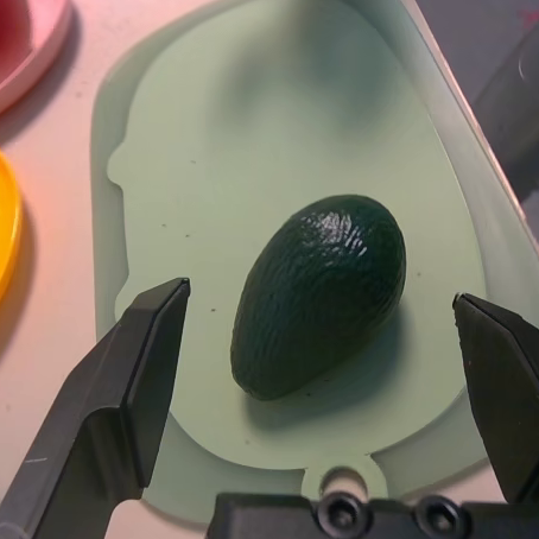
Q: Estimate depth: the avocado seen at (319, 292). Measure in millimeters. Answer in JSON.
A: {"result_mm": 164}
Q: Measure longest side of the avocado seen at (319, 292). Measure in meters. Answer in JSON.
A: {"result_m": 0.090}
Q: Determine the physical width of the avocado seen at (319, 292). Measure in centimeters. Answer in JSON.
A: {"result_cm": 5.2}
